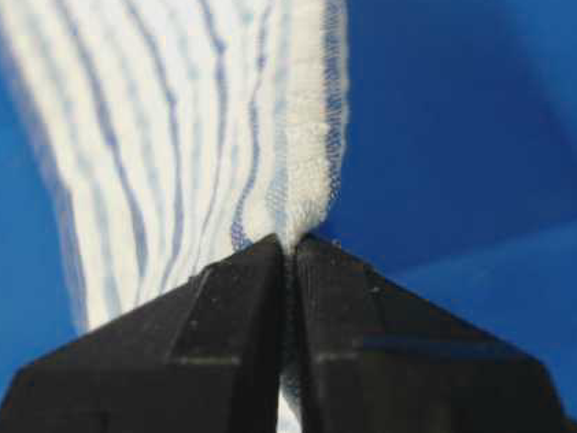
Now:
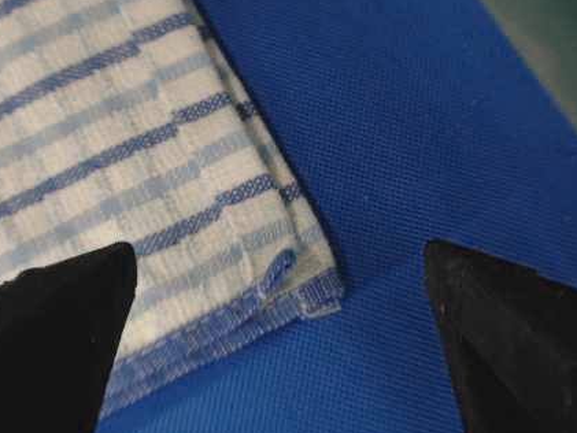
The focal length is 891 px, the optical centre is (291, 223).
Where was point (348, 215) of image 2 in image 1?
out of view
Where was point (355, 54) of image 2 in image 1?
out of view
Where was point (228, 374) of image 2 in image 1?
out of view
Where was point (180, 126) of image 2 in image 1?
out of view
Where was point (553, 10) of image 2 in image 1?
out of view
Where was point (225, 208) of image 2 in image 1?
out of view
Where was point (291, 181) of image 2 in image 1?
out of view
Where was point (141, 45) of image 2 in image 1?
out of view
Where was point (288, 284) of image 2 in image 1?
out of view
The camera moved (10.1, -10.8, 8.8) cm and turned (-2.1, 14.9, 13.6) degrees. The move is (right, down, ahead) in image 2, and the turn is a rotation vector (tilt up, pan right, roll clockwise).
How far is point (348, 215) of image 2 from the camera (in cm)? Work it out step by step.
Match in image 1: out of view, so can't triangulate
Depth by eye ≈ 24.3 cm
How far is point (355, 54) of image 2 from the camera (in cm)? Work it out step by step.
Match in image 1: out of view, so can't triangulate
Depth by eye ≈ 25.7 cm
